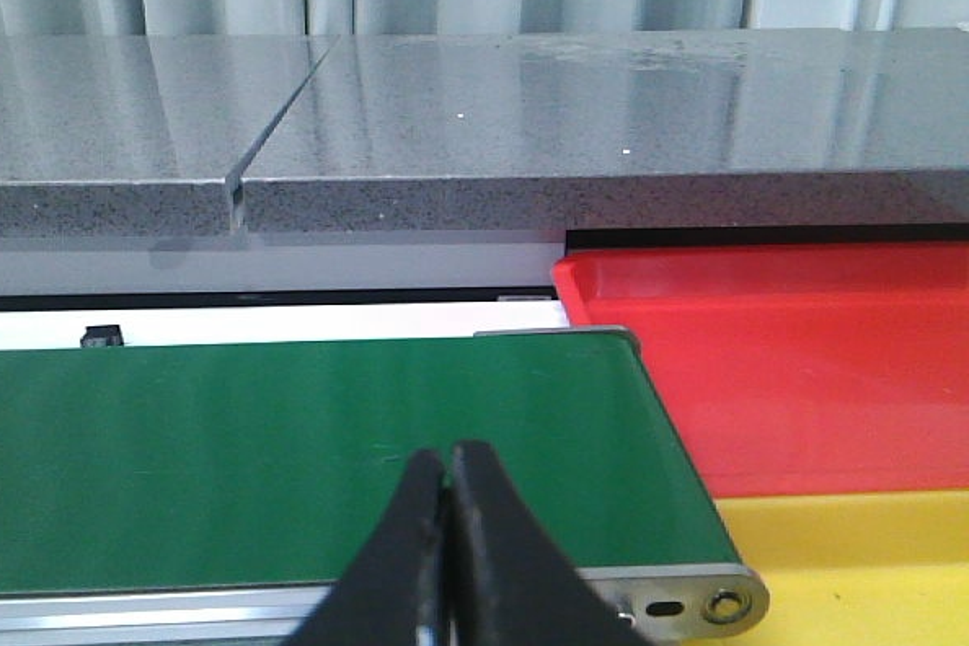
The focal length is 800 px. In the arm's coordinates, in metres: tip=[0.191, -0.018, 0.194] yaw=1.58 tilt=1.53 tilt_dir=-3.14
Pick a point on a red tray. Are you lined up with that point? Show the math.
Red tray: pixel (808, 366)
Spot straight below the gripper: below the picture
Error right in the picture ≈ 0.215 m
Error up in the picture ≈ 0.334 m
Picture right, in the arm's axes = (cos(yaw), sin(yaw)) = (cos(1.58), sin(1.58)) = (-0.009, 1.000)
Picture up, in the arm's axes = (-sin(yaw), cos(yaw)) = (-1.000, -0.009)
Move = error right × picture right + error up × picture up = 0.215 × (-0.009, 1.000) + 0.334 × (-1.000, -0.009) = (-0.336, 0.212) m
New position = tip + move = (0.191, -0.018) + (-0.336, 0.212) = (-0.145, 0.194) m
Distance to move = √((-0.336)² + 0.212²) = 0.397 m
Lined up (within 0.02 m)? 0.397 ≥ 0.02, so no
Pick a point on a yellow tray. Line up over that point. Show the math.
Yellow tray: pixel (865, 570)
Spot straight below the gripper: below the picture
Error right in the picture ≈ 0.172 m
Error up in the picture ≈ 0.169 m
Picture right, in the arm's axes = (cos(yaw), sin(yaw)) = (cos(1.58), sin(1.58)) = (-0.009, 1.000)
Picture up, in the arm's axes = (-sin(yaw), cos(yaw)) = (-1.000, -0.009)
Move = error right × picture right + error up × picture up = 0.172 × (-0.009, 1.000) + 0.169 × (-1.000, -0.009) = (-0.171, 0.170) m
New position = tip + move = (0.191, -0.018) + (-0.171, 0.170) = (0.020, 0.152) m
Distance to move = √((-0.171)² + 0.170²) = 0.241 m
Lined up before moving (within 0.02 m)? 0.241 ≥ 0.02, so no
